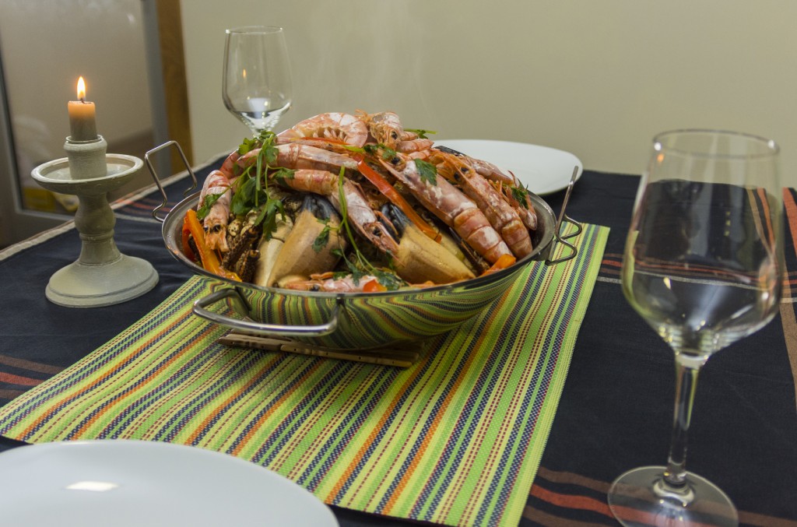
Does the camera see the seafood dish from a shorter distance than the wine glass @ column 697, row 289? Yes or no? No
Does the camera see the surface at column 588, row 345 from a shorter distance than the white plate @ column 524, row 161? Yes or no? Yes
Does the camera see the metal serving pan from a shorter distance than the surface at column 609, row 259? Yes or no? Yes
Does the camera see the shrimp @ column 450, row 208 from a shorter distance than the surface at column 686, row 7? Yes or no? Yes
